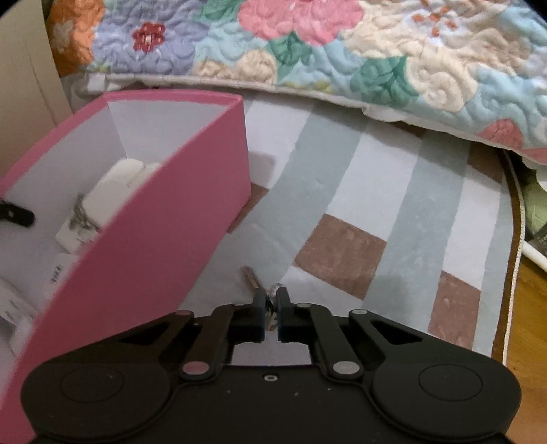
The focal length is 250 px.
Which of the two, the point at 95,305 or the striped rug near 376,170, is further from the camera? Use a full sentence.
Comparing how far the point at 95,305 and the striped rug near 376,170 are from the camera, the farther is the striped rug near 376,170.

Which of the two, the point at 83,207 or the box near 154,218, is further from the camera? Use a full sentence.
Comparing how far the point at 83,207 and the box near 154,218 are from the camera, the farther is the point at 83,207.

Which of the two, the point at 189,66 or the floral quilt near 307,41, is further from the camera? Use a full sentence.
Comparing how far the point at 189,66 and the floral quilt near 307,41 are from the camera, the farther is the point at 189,66.

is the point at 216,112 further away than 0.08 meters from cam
yep

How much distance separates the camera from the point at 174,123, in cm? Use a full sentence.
The point at 174,123 sits 22.0 centimeters from the camera.

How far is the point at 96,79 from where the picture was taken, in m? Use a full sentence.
Measured from the camera, the point at 96,79 is 0.245 meters away.

